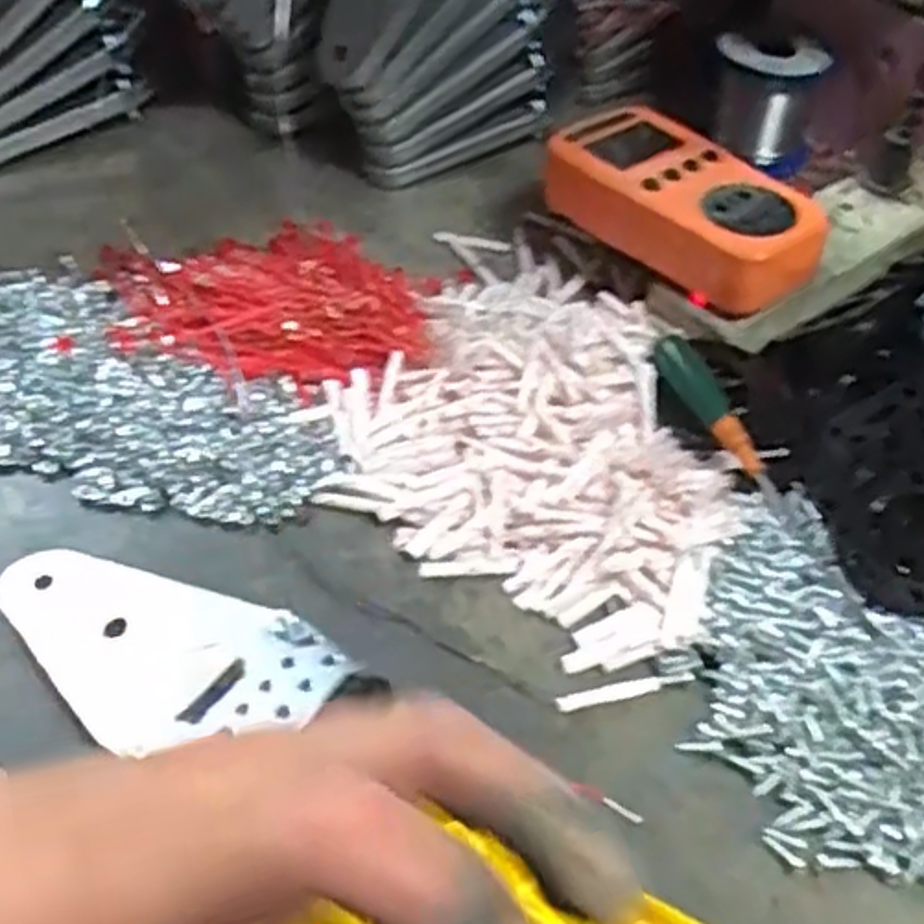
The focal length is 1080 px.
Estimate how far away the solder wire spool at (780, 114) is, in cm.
57.2
